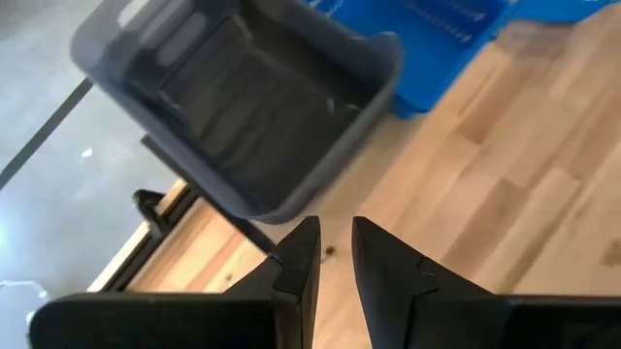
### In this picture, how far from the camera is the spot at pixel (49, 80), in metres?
about 1.640 metres

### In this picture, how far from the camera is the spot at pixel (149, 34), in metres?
about 0.252 metres

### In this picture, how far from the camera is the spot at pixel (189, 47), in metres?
about 0.285 metres

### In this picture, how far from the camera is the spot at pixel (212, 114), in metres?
about 0.325 metres

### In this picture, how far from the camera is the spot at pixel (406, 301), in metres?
about 0.062 metres

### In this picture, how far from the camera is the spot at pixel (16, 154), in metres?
about 1.587 metres

